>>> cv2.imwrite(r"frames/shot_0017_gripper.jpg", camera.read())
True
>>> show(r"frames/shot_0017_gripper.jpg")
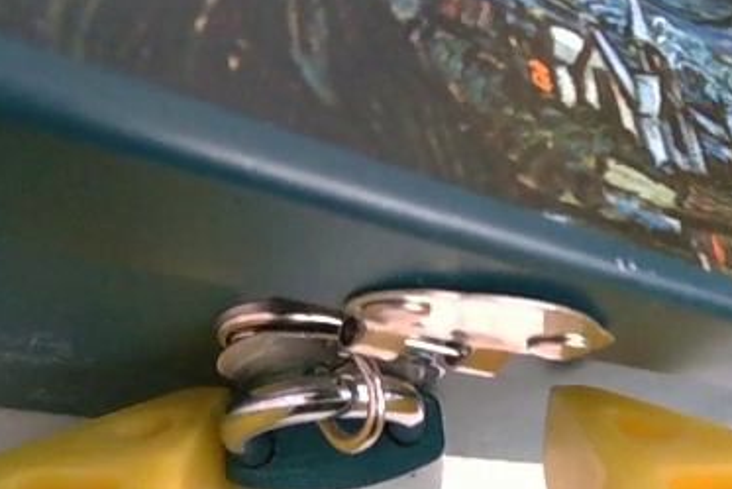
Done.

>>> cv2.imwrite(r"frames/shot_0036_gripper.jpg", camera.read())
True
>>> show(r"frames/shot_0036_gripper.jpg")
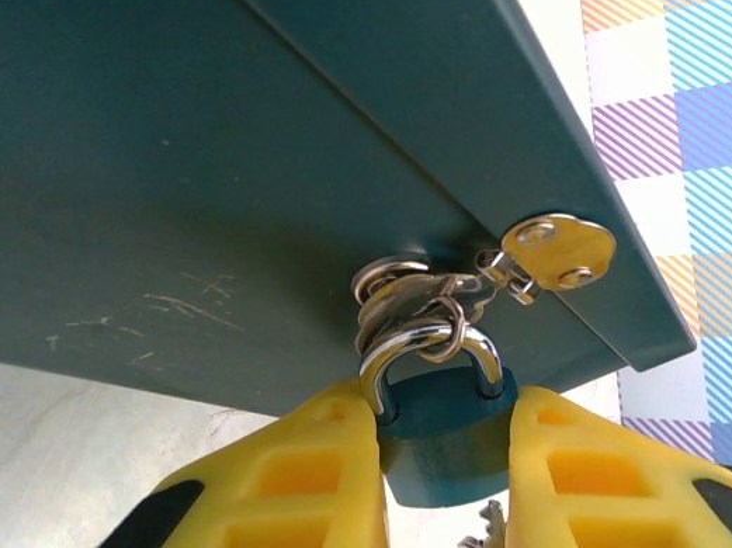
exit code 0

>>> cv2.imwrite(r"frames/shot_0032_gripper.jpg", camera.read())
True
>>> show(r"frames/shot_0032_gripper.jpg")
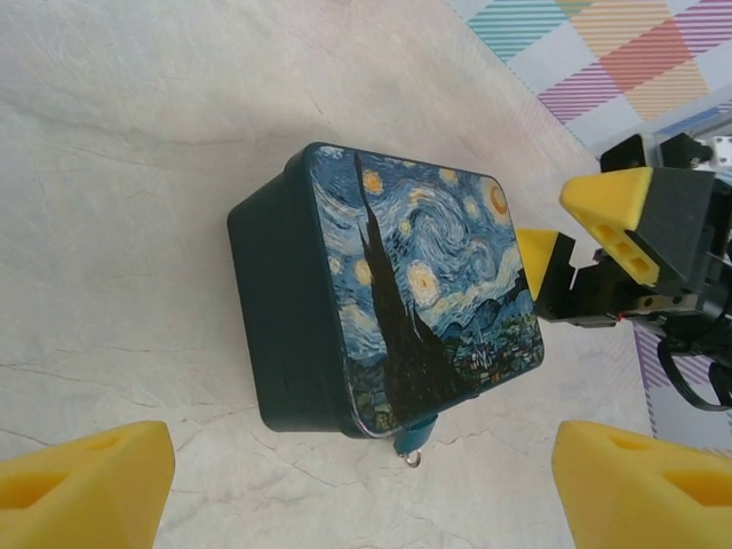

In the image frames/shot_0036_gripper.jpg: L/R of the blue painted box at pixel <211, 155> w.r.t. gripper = Left.
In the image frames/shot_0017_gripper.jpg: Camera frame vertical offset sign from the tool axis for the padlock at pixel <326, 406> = Up.
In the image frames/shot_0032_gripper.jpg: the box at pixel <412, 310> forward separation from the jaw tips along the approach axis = 11.5 centimeters.
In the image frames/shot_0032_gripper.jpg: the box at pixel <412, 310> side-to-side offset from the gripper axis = Right: 2.4 centimeters.
